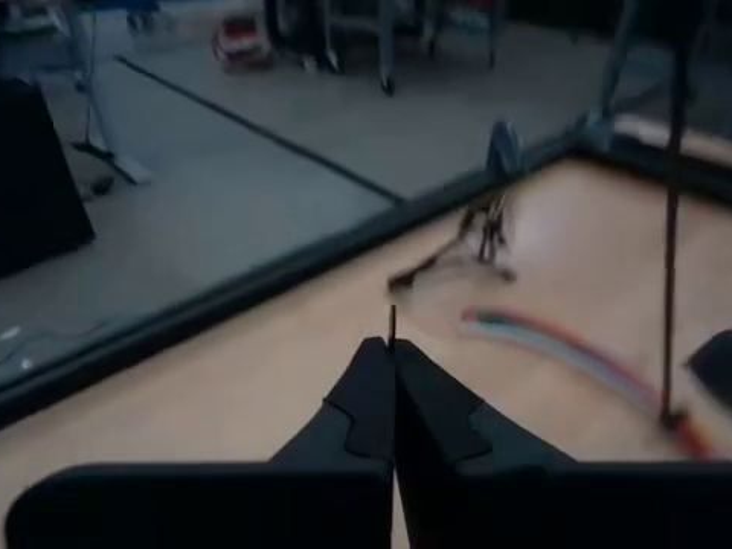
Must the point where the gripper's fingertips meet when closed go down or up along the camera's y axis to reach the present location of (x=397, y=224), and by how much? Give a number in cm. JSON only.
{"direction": "up", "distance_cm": 6.4}

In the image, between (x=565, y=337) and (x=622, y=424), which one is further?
(x=565, y=337)

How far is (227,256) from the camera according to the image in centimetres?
176.0

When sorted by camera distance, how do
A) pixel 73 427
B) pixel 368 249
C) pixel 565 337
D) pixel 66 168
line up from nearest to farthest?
pixel 73 427, pixel 565 337, pixel 368 249, pixel 66 168

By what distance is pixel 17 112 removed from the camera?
4.895ft

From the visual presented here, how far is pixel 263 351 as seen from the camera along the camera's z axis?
33.2 centimetres

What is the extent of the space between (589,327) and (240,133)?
2.664 metres

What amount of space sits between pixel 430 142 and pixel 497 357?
2.369 m

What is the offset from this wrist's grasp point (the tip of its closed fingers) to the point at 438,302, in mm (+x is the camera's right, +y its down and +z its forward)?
(48, 1, 267)

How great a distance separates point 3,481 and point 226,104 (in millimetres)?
3162

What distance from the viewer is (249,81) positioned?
3.495 m

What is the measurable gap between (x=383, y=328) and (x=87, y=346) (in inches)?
7.68

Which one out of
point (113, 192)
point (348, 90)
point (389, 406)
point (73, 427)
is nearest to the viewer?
point (389, 406)

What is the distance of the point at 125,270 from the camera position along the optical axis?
168.8 centimetres

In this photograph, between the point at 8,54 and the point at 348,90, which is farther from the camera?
the point at 348,90

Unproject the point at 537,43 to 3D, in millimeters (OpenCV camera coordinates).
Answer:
(1468, -1984, 4284)

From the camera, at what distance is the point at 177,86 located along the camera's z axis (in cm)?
347.3

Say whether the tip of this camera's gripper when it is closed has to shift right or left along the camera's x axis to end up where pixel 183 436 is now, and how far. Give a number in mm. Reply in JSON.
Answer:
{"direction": "left", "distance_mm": 110}

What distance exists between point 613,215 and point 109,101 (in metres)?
3.495

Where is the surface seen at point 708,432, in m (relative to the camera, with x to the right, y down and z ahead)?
(0.194, 0.090, 0.284)

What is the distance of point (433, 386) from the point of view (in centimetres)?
8.2

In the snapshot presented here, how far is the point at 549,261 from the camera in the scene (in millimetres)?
421

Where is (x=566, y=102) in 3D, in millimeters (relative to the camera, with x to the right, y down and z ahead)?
(1223, -1050, 3059)

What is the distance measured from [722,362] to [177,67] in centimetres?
432.8

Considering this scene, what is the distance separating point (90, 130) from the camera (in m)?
2.654

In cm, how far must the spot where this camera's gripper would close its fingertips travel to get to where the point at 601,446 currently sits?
22.0

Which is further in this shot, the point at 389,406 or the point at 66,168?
the point at 66,168
